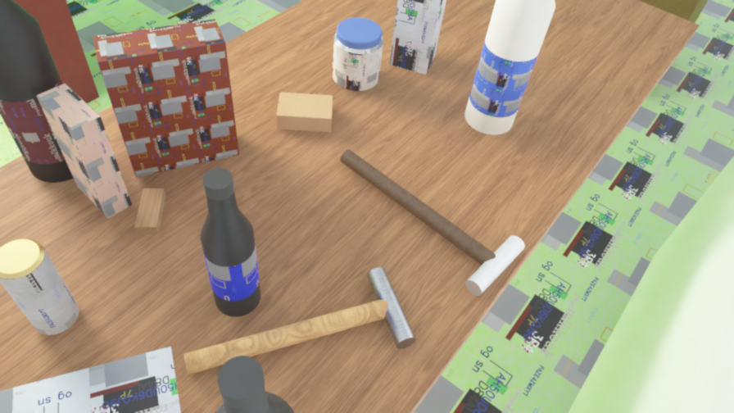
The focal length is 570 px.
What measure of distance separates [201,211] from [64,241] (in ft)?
0.618

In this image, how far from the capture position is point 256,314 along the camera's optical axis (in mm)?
746

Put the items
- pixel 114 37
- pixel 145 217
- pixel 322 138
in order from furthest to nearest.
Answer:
pixel 322 138, pixel 145 217, pixel 114 37

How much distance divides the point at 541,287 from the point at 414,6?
3.216ft

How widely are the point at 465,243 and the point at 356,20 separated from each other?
0.461 m

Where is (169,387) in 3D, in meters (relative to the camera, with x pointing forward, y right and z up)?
(0.674, -0.233, -0.213)

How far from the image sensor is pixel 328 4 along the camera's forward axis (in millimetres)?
1243

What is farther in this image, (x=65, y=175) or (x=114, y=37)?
(x=65, y=175)

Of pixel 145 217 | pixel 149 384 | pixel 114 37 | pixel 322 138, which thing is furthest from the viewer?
pixel 322 138

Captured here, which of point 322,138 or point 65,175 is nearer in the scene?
point 65,175

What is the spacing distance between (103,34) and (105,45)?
1.764 m

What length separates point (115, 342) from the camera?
0.705 meters

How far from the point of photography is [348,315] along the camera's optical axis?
2.383ft

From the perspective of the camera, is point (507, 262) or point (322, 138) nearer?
point (507, 262)

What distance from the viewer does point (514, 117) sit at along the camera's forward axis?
39.75 inches

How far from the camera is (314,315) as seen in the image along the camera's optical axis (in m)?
0.752

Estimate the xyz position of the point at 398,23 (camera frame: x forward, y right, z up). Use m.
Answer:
(1.047, 0.058, 0.336)

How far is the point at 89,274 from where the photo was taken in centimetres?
76.3

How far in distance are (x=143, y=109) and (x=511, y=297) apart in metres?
1.179

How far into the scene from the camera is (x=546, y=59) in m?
1.176

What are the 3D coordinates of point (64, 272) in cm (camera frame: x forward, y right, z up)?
(76.2, -40.4, -8.8)

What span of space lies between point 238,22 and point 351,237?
6.060 feet

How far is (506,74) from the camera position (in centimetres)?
91.3
